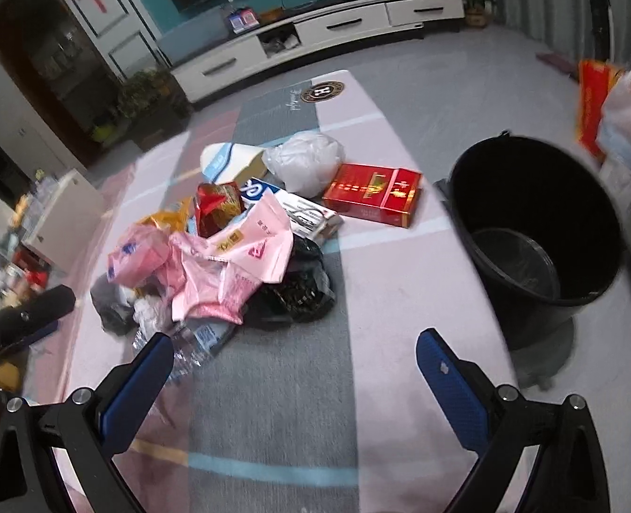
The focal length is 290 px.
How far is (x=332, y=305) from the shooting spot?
250 mm

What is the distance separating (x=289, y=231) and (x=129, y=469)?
1.021 feet

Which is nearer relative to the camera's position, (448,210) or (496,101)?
(448,210)

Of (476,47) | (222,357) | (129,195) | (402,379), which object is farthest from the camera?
(476,47)

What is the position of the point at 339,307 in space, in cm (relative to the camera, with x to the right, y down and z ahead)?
(2.1, 4.4, 24.7)

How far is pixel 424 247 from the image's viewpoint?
0.829 ft

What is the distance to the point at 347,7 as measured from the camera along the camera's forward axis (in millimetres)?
1282

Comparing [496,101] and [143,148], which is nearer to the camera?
[496,101]

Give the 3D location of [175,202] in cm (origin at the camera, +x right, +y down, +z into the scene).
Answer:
(-21.8, -8.4, 41.3)

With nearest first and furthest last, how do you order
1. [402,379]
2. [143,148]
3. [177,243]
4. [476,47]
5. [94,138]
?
[402,379] → [177,243] → [476,47] → [143,148] → [94,138]

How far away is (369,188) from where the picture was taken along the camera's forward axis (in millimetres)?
280

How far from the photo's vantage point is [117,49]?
134.1cm

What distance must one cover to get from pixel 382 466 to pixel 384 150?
33.2 centimetres

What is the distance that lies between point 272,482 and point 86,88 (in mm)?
3477

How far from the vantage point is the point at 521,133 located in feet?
2.71

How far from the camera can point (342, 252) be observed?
0.28 meters

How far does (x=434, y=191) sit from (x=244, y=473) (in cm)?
32.3

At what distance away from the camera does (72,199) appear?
418 mm

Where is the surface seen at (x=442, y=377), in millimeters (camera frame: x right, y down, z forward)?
(45, 42, 88)

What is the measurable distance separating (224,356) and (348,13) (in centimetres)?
192.7

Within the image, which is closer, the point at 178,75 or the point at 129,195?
the point at 129,195

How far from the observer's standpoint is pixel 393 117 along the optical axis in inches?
41.81

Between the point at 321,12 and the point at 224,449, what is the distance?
1980 millimetres
